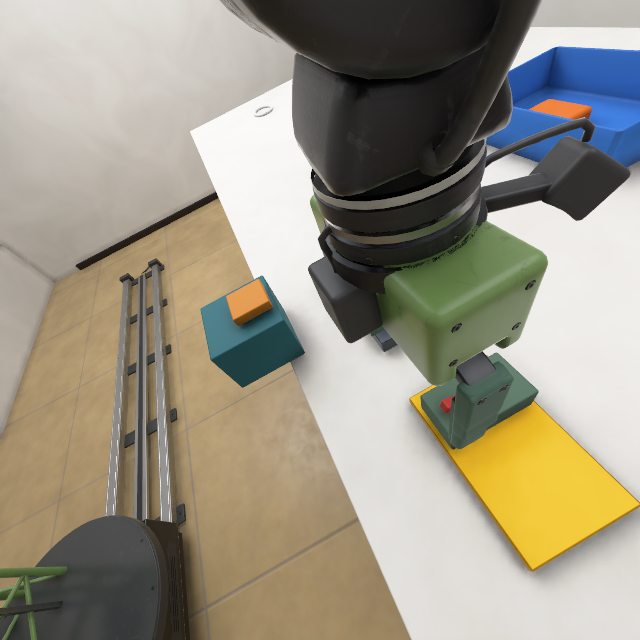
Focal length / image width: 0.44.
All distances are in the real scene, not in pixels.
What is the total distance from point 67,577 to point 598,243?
1.37 m

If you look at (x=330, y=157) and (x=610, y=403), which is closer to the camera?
(x=330, y=157)

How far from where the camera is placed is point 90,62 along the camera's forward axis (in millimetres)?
1836

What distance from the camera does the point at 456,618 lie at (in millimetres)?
230

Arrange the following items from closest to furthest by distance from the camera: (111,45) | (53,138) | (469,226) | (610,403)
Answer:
(469,226), (610,403), (111,45), (53,138)

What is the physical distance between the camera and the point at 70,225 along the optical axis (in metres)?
2.34

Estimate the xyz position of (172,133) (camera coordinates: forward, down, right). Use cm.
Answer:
(221.5, -137.3, -108.6)

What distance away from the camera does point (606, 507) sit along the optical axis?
0.23m

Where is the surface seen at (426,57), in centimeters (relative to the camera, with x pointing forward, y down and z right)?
(5.8, -5.0, 2.0)

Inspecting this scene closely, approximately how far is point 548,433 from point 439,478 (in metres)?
0.11

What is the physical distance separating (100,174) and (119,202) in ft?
0.71

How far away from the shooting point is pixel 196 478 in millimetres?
1143

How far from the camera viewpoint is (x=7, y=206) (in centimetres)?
212.1

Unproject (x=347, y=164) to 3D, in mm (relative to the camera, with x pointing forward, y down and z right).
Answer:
(80, -41, 7)

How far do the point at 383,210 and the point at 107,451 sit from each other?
1.70 metres

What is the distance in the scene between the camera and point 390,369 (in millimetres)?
369

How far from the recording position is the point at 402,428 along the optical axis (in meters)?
0.32

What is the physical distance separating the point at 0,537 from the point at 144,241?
2.02 meters

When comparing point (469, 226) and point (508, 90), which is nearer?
point (508, 90)

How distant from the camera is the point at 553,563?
23.3cm

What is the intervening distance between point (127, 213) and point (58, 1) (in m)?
1.19

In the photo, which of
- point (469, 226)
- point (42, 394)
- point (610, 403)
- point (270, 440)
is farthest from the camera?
point (42, 394)
